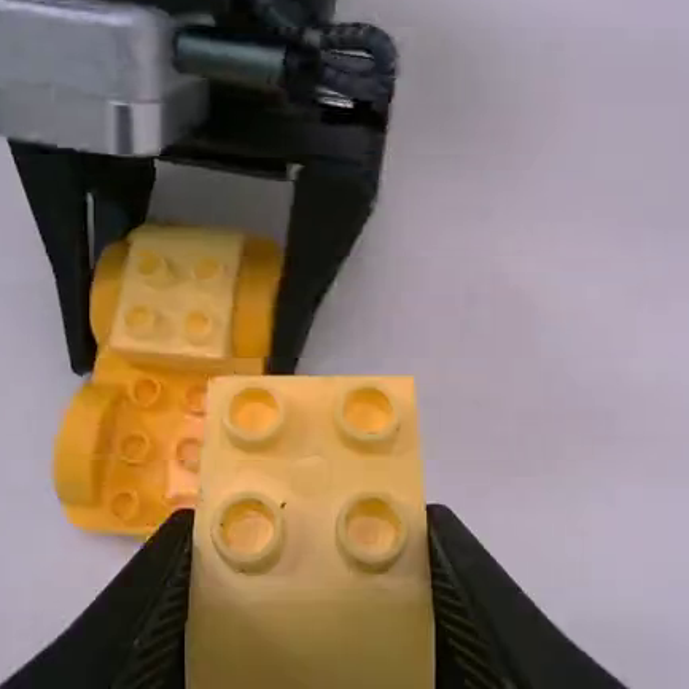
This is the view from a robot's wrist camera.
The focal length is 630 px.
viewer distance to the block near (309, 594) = 8.1 cm
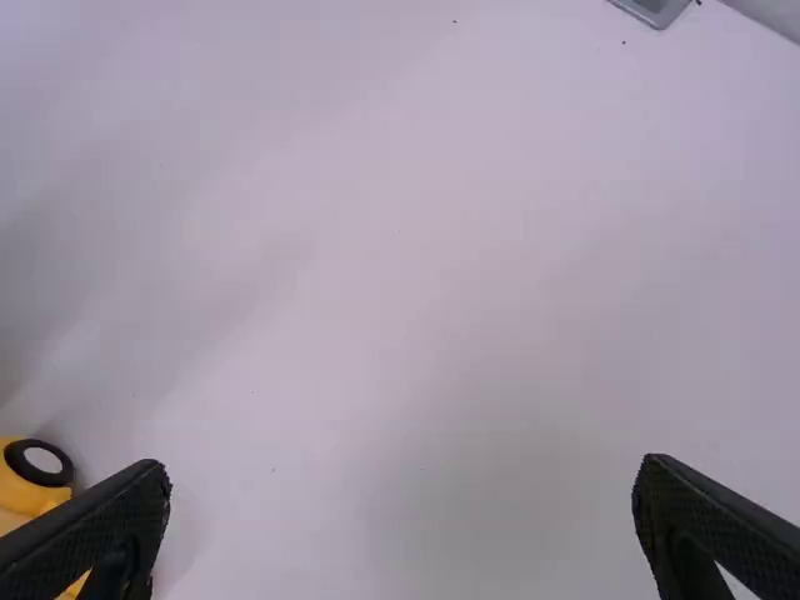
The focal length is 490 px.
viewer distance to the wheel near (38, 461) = 21.0 cm
